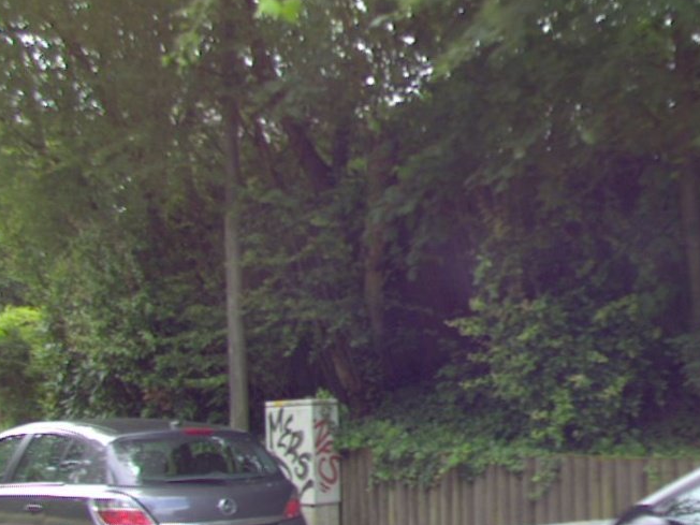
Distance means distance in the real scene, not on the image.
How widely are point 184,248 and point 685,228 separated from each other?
760 centimetres

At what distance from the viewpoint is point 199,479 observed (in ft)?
23.8

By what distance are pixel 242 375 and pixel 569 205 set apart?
18.2 ft

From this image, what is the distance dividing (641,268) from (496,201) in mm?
2185

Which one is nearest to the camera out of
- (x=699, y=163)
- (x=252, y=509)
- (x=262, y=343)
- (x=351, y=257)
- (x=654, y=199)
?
(x=252, y=509)

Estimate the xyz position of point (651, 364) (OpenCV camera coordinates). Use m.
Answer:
(2.51, 0.81, 8.71)

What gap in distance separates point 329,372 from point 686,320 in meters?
5.23

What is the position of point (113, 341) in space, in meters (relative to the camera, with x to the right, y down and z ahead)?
(-2.66, 0.92, 12.93)

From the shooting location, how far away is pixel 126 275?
13.1 m

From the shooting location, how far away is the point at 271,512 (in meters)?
7.42

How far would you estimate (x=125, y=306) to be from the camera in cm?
1279

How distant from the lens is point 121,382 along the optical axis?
46.3 feet

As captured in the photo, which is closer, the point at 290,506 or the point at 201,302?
the point at 290,506

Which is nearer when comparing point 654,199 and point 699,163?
point 699,163

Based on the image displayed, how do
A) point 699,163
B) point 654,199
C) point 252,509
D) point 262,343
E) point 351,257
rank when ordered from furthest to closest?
1. point 262,343
2. point 351,257
3. point 654,199
4. point 699,163
5. point 252,509

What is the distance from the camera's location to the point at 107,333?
43.0ft

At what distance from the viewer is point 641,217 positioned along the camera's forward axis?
885 centimetres

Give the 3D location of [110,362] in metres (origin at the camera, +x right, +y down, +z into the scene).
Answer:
(-2.79, 1.18, 13.39)

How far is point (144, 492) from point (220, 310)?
5411 millimetres

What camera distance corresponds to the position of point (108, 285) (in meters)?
13.2

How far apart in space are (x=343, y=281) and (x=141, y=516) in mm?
4728

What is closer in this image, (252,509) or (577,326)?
(252,509)

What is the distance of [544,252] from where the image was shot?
942 centimetres
